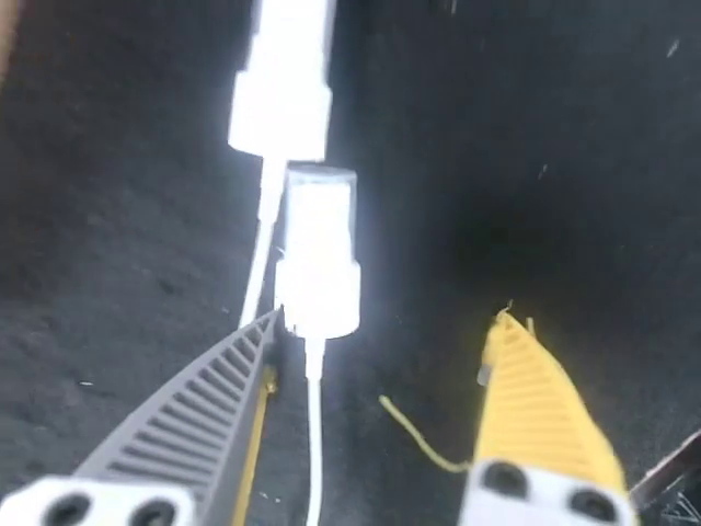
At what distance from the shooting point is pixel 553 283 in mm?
149

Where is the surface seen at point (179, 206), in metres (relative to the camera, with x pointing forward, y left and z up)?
(0.147, 0.047, 0.015)

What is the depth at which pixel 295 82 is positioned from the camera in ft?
0.376

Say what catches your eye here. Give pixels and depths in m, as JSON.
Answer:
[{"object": "table", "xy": [570, 164], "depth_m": 0.138}]

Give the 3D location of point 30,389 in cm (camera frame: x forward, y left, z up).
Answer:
(16.8, 10.4, -4.4)

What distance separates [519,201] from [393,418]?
0.080 metres

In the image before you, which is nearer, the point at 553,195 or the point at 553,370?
the point at 553,370

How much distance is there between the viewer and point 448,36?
0.427ft

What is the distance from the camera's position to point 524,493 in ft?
0.248

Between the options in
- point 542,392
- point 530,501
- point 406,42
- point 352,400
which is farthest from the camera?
point 352,400

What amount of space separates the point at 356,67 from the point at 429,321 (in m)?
0.077

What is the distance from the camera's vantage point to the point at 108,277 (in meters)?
0.155

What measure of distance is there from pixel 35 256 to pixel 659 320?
19.1cm

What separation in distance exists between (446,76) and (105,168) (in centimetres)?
9.9

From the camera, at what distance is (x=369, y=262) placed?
0.149 m

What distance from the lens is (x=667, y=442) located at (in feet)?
0.540

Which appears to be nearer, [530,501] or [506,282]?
[530,501]

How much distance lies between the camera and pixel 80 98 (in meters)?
0.140
